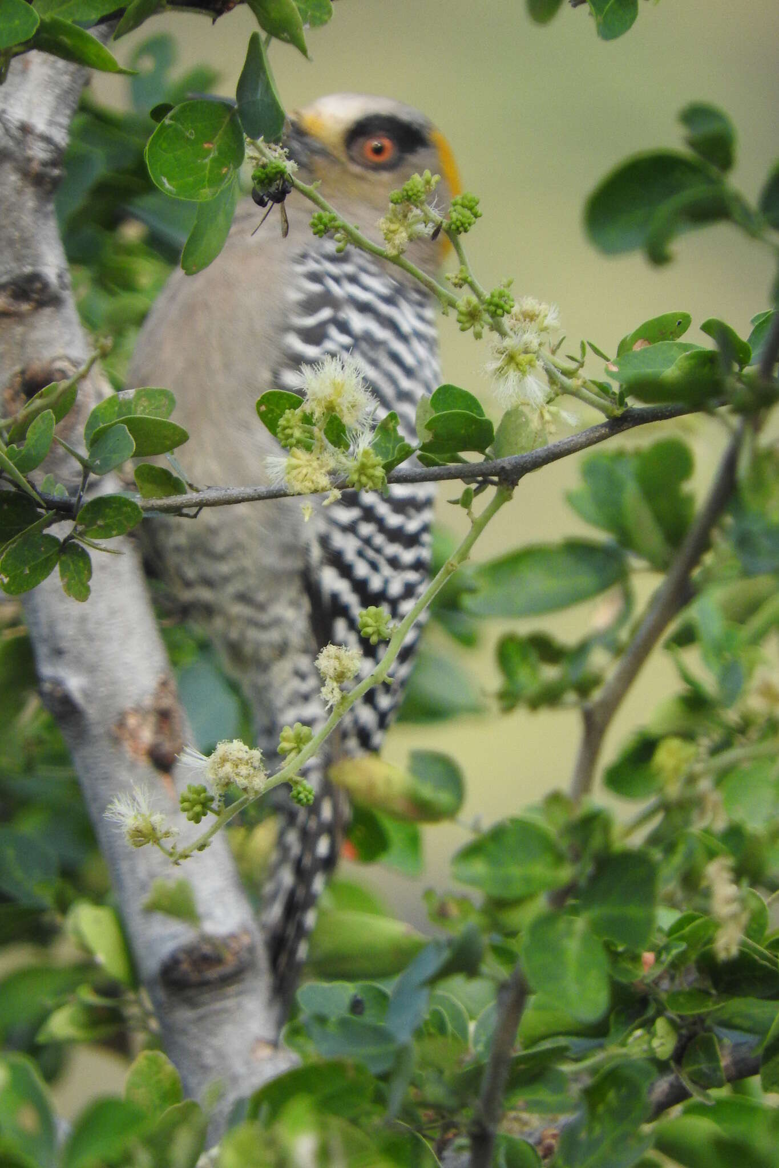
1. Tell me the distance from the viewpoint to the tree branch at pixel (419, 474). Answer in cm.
Roughly 36.4 cm.
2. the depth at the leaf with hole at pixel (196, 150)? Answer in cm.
Roughly 38.7 cm.
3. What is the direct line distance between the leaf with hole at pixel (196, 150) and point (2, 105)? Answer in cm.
Roughly 12.8 cm.
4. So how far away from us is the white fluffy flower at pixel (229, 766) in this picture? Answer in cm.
Roughly 35.5 cm.
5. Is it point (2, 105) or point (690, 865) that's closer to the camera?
Point (690, 865).
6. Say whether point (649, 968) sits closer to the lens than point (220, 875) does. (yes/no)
Yes.
